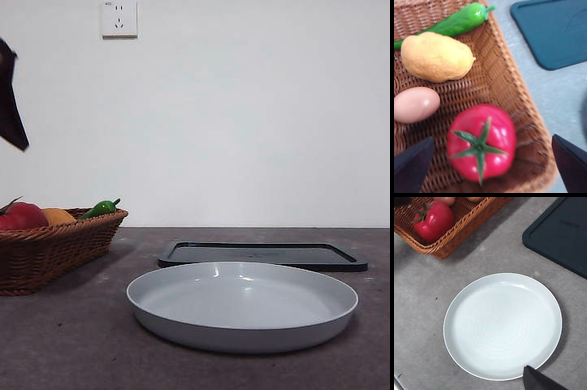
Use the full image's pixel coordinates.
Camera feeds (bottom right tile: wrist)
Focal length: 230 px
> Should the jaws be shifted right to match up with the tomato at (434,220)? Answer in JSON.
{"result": false}
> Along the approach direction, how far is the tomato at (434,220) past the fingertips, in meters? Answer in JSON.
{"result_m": 0.389}
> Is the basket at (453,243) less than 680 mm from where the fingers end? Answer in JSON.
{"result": true}
